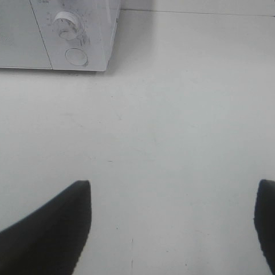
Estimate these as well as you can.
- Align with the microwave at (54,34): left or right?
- For the microwave at (54,34), it's left.
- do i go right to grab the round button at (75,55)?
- no
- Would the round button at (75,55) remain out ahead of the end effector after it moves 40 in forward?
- no
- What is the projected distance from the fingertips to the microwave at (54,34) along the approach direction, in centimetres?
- Around 37.3 cm to go.
